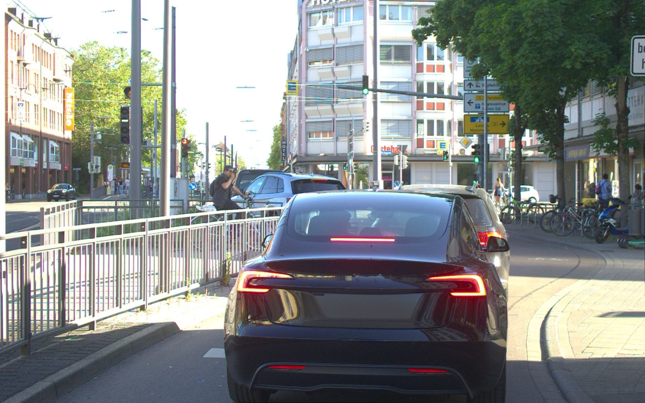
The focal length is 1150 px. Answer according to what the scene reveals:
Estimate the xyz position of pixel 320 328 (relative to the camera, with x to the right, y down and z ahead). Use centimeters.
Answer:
(0, 78, 689)

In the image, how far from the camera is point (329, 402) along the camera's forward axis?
7392 mm

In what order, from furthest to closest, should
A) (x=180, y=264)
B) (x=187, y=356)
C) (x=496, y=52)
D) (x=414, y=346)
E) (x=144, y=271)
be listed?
(x=496, y=52) > (x=180, y=264) > (x=144, y=271) > (x=187, y=356) > (x=414, y=346)

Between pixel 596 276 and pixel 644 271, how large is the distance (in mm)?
1535

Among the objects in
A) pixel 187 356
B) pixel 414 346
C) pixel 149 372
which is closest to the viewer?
pixel 414 346

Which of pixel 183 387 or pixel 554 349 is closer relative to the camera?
pixel 183 387

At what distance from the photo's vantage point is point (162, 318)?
11.4 m

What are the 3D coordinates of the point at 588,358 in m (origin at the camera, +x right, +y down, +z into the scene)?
(2.32, 1.39, 9.97)

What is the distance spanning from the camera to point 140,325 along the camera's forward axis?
10.9 meters

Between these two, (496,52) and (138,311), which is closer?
(138,311)

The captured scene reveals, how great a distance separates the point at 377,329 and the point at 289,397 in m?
0.70

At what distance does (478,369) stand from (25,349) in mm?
3644

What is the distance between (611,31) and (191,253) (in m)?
20.6

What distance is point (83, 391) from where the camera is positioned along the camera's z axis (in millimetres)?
8191

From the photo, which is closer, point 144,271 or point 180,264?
point 144,271

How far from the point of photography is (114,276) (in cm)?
1058

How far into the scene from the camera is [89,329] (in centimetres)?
1033

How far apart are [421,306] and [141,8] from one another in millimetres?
20287

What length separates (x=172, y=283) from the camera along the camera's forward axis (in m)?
12.4

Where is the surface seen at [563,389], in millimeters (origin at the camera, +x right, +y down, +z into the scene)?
(1828, 1431, 8647)

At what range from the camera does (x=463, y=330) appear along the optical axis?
687 cm

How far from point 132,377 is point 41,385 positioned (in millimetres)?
1029

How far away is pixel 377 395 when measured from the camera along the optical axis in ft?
22.4
